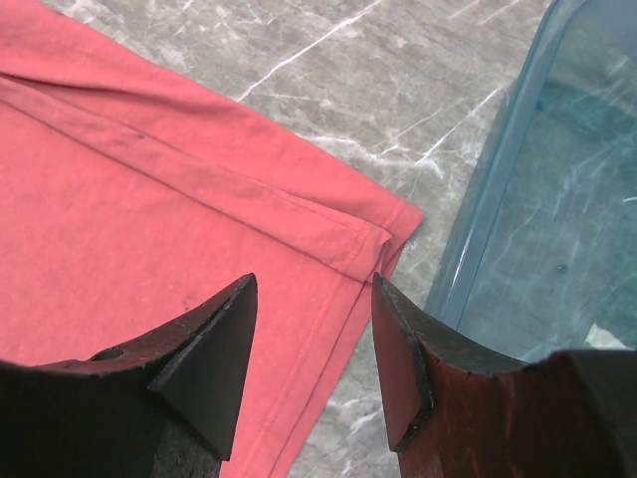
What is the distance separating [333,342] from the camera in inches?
10.88

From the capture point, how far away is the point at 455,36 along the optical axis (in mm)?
311

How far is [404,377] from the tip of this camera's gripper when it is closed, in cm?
7.0

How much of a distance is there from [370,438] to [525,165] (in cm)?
24.1

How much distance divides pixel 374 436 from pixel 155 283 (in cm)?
18.6

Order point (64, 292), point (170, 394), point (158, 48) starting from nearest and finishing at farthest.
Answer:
point (170, 394) < point (64, 292) < point (158, 48)

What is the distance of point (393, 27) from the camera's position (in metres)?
0.303

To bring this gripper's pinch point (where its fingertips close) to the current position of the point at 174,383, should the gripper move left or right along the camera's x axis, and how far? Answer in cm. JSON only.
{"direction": "left", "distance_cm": 2.2}

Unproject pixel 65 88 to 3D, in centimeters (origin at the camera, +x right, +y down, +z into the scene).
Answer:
(-17.0, -9.7, 25.3)

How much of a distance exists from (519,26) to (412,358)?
0.347 metres

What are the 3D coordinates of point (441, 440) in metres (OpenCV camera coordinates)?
(0.019, 0.034, 0.064)

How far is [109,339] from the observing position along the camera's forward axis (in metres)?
0.252

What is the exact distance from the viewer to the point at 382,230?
0.851ft

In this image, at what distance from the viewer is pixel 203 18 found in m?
0.279

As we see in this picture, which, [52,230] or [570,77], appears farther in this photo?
[570,77]

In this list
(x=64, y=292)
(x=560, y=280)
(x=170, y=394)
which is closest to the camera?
(x=170, y=394)

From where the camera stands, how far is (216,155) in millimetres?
270

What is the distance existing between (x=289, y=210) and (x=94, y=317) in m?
0.144

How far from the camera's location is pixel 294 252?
0.907 ft

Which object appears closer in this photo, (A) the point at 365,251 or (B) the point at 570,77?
(A) the point at 365,251

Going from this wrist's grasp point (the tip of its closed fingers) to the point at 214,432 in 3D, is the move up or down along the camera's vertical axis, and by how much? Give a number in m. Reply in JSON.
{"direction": "down", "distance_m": 0.029}

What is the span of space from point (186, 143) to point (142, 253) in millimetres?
80

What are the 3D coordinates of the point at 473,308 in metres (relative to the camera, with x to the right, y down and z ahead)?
(0.112, 0.054, 0.297)

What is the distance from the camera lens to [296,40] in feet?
0.949

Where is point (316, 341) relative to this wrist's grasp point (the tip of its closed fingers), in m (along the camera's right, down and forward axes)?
(-0.002, 0.054, 0.125)

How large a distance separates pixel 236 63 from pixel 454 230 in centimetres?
20.3

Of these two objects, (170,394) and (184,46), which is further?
(184,46)
